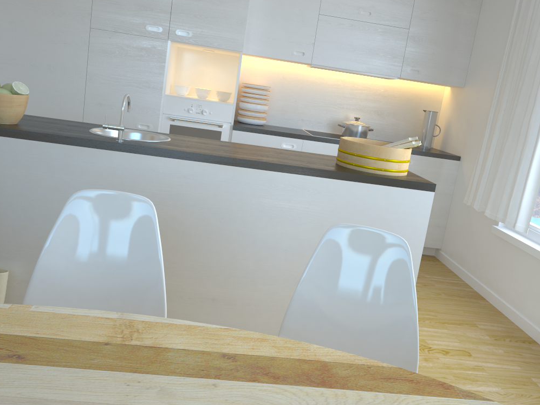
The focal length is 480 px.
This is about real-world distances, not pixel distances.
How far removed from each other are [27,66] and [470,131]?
365 centimetres

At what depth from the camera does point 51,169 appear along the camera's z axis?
2.14 metres

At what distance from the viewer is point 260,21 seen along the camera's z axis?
3.95 metres

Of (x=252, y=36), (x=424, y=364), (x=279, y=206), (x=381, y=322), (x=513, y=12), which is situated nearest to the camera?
(x=381, y=322)

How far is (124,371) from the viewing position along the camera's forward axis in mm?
919

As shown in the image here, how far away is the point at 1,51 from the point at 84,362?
3.55m

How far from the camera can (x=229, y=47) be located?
3.79m

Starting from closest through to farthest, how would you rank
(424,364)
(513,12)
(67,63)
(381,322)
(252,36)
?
(381,322), (424,364), (513,12), (67,63), (252,36)

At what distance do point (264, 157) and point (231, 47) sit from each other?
1780 mm

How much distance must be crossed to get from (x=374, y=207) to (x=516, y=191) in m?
1.43

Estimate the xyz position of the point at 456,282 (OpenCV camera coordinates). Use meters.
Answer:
(1.48, 0.63, 3.84)

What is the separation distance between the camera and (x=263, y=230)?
2.30 m

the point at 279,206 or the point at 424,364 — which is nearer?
the point at 279,206

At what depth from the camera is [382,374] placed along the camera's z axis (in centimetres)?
104

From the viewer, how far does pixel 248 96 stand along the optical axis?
166 inches

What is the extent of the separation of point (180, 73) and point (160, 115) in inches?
26.7

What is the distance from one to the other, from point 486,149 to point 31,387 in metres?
3.55

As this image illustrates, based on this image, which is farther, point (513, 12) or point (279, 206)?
point (513, 12)

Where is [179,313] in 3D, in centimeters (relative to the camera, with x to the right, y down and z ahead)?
(-44, 54, 236)

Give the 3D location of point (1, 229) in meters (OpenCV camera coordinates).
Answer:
(-1.22, 0.12, 2.19)

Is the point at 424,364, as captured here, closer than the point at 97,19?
Yes

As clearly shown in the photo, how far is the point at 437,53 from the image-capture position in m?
4.13

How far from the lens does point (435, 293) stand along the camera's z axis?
356cm
